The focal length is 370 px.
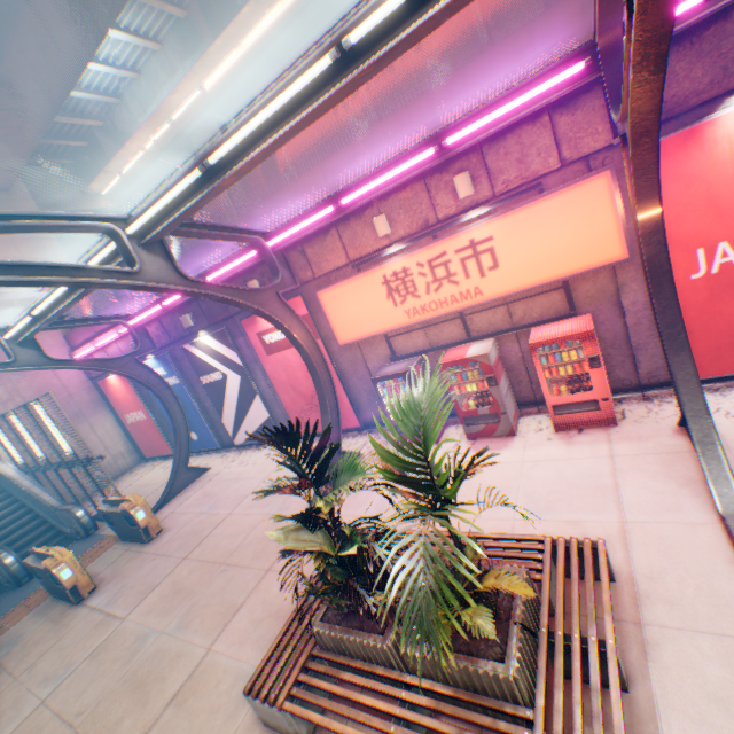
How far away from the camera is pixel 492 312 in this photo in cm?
823

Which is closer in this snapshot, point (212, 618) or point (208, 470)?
point (212, 618)

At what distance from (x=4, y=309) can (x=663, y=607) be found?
22.9 meters

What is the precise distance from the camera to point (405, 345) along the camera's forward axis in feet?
31.4

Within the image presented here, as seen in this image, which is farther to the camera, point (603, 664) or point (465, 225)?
point (465, 225)

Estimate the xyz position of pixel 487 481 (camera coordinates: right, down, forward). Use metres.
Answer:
(2.33, 2.20, 7.08)

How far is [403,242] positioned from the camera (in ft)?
27.5

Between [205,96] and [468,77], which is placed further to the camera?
[205,96]

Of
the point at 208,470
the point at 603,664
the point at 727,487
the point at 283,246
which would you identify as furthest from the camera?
the point at 208,470

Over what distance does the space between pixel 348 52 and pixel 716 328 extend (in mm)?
7415

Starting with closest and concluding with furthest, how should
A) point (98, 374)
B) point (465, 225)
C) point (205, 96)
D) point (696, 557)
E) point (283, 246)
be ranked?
point (696, 557)
point (465, 225)
point (283, 246)
point (205, 96)
point (98, 374)

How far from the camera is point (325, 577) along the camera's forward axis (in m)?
4.57

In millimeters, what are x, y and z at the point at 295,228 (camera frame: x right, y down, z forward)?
(-1624, -3130, 8312)

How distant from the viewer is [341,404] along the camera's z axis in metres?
11.2

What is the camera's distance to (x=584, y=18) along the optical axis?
5777 millimetres

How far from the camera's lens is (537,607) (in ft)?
13.6

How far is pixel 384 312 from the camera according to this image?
911 centimetres

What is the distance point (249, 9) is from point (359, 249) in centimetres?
1061

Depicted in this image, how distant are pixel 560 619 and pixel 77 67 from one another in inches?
728

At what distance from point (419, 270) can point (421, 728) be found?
293 inches

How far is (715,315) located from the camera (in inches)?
254

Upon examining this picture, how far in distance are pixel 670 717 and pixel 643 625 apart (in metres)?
0.82

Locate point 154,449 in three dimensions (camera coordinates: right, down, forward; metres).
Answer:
(-10.31, 3.97, 17.78)
